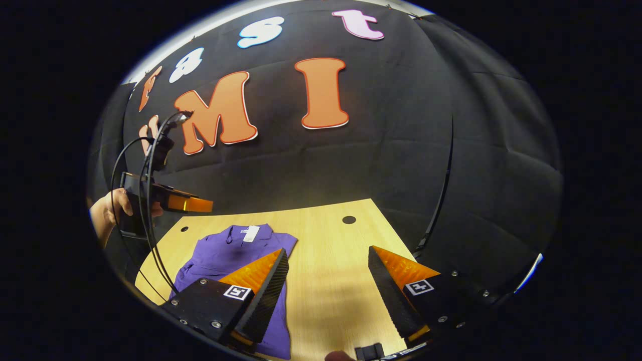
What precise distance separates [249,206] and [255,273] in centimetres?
66.2

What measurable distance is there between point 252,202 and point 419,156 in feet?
2.466

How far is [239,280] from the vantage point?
0.270ft

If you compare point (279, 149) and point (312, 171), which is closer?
point (279, 149)

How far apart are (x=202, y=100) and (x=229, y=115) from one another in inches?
5.74

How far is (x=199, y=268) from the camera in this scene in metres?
0.335

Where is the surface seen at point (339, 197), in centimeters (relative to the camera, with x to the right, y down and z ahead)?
(7.9, 6.2, 71.2)

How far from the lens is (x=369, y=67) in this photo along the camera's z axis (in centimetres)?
38.7

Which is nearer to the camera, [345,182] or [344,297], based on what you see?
[344,297]

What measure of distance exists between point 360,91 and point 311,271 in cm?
64.1

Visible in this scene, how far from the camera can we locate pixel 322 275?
0.364 m

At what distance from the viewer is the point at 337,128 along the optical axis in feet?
1.697

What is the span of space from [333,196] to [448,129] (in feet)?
1.984

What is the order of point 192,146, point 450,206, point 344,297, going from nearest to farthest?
1. point 344,297
2. point 192,146
3. point 450,206

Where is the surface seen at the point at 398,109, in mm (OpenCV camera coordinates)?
(282, -316, 482)

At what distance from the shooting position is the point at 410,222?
2.427 feet

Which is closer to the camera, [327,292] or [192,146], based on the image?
[327,292]

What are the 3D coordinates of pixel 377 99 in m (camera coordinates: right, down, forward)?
(0.192, -0.339, 0.460)

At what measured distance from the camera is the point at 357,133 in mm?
536

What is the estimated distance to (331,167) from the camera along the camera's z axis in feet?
2.007

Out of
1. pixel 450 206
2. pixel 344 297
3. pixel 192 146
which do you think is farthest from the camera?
pixel 450 206

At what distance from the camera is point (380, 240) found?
46.9 centimetres

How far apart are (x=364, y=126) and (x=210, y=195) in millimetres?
731
